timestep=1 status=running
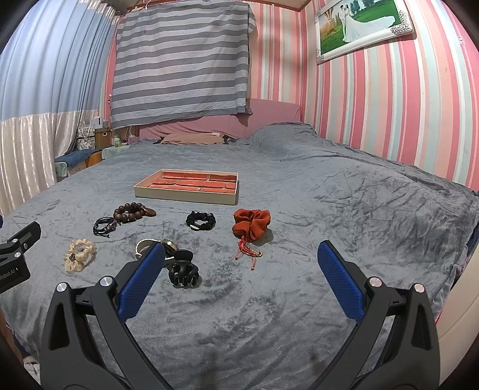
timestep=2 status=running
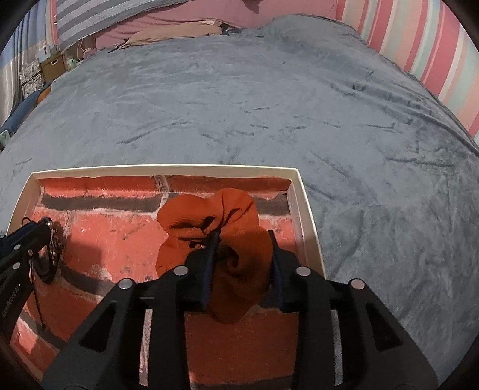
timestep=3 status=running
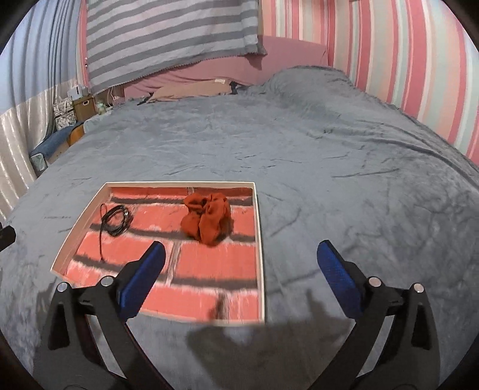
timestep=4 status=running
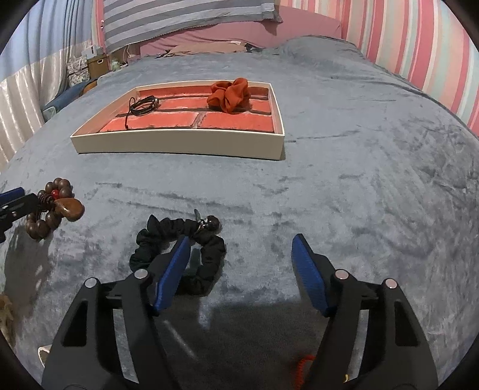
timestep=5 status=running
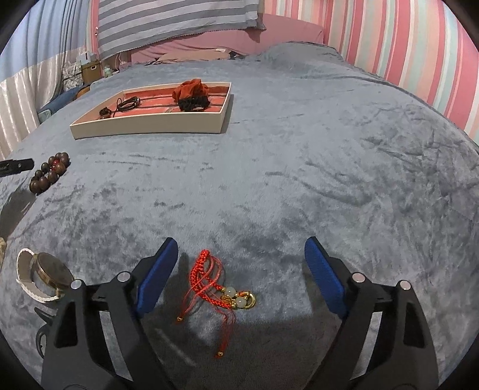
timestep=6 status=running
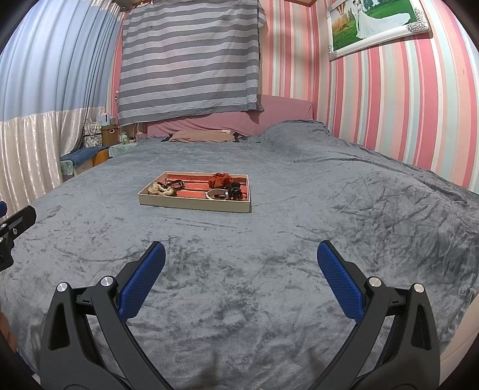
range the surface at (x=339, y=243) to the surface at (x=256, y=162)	0.7 metres
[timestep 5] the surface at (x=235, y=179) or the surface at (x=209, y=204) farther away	the surface at (x=235, y=179)
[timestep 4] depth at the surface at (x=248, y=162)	0.2 metres
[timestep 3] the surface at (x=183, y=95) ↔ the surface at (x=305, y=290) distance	1.4 metres
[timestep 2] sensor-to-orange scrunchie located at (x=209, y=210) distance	0.1 metres
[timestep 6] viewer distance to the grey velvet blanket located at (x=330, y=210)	0.5 metres
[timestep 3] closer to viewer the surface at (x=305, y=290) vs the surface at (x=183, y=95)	the surface at (x=305, y=290)
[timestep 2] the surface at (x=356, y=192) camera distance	0.2 metres
